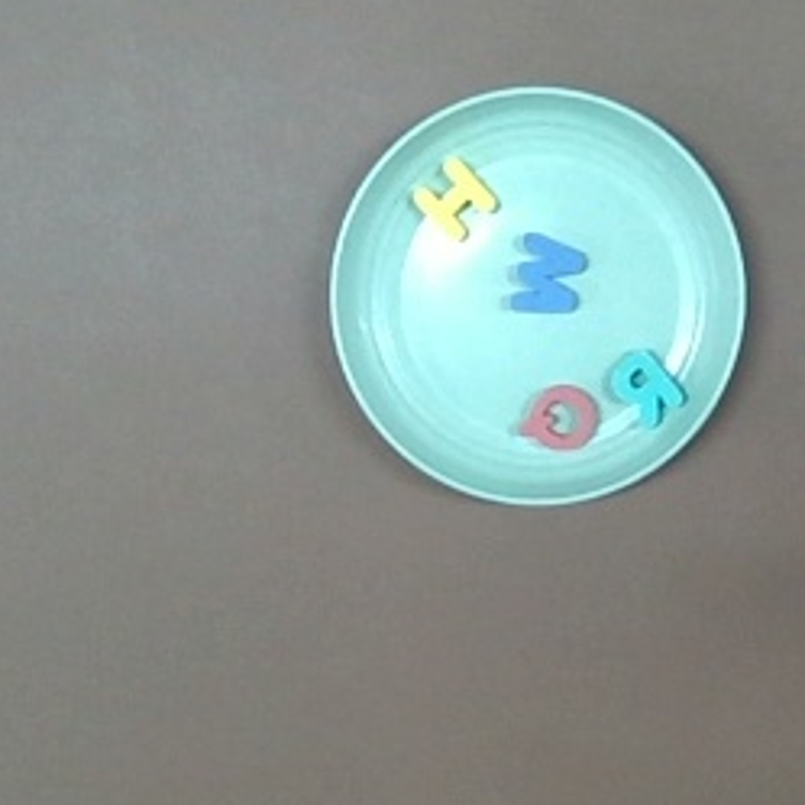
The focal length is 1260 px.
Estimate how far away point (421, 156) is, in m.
0.603
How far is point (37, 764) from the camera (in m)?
0.674
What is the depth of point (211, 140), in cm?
61.8
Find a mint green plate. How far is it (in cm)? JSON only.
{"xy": [538, 315], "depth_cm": 62.2}
